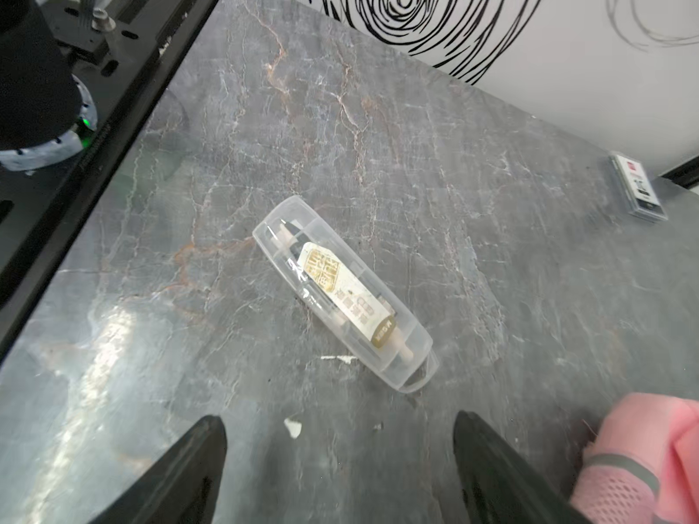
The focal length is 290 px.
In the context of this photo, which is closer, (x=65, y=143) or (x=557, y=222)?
(x=65, y=143)

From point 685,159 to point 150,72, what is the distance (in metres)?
0.76

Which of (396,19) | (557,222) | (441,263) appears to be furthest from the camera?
(396,19)

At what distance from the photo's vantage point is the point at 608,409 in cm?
24.2

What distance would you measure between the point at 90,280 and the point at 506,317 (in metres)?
0.28

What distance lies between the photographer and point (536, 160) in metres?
0.35

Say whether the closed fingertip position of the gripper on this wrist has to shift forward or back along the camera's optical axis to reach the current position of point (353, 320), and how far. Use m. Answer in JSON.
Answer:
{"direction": "forward", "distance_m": 0.081}

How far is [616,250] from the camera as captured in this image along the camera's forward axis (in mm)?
334

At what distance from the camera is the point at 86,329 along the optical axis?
0.461 ft

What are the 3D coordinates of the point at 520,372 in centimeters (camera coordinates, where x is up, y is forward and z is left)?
(-7.8, 22.5, -12.7)

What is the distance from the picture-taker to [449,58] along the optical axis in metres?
0.41

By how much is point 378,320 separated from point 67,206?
0.19 meters

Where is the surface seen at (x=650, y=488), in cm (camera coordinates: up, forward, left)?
(-10.7, 15.5, -15.2)

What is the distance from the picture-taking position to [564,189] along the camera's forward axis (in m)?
0.34

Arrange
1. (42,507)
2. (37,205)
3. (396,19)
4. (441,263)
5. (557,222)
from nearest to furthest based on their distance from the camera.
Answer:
(42,507), (37,205), (441,263), (557,222), (396,19)

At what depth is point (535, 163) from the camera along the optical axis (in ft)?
1.13

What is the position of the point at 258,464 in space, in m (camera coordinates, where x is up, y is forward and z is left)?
(-0.096, 0.146, 0.046)

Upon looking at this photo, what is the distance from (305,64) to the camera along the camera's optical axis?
0.27 m

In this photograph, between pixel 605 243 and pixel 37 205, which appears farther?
pixel 605 243

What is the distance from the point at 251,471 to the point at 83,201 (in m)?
0.17

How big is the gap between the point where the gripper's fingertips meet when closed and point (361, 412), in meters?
0.09

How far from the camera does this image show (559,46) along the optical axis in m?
0.38

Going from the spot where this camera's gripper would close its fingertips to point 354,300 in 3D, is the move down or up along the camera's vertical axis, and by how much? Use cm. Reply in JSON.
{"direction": "up", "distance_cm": 2.8}

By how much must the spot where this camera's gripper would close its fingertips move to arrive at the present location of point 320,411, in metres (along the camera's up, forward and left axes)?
(-0.029, 0.072, 0.012)

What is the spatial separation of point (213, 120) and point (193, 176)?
49 mm

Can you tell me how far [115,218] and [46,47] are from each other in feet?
0.26
